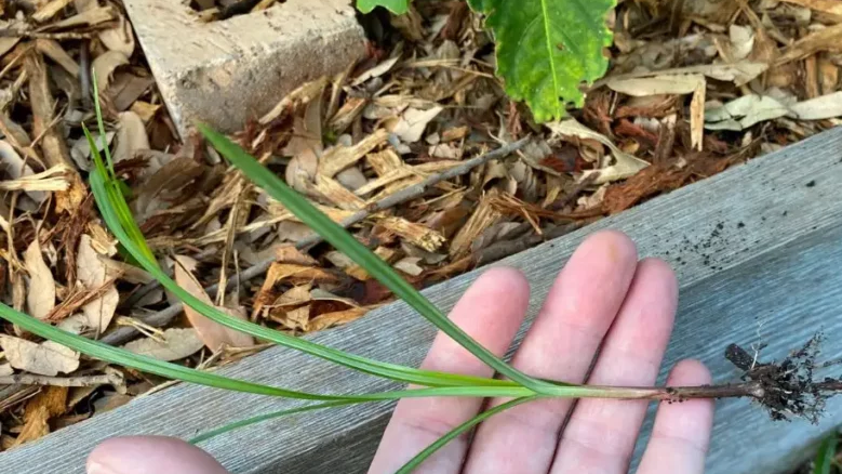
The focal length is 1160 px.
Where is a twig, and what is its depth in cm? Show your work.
Position in the image: (317, 240)
Endpoints: (101, 340), (525, 141)
Apparent span = √((525 − 101)² + (340 − 141)²) = 468 px
Actual span ≈ 17.0 cm
Depth = focal length × actual span / apparent span = 1160 × 17.0 / 468 = 42.1 cm
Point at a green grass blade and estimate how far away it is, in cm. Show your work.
Position in the image: (262, 332)
Endpoints: (89, 182), (494, 385)
Apparent span = √((494 − 89)² + (385 − 182)²) = 453 px
Actual span ≈ 12.3 cm
Depth = focal length × actual span / apparent span = 1160 × 12.3 / 453 = 31.5 cm
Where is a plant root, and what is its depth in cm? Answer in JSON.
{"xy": [801, 379], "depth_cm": 39.0}
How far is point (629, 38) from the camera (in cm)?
47.6
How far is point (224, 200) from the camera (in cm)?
42.9
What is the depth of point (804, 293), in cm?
39.6
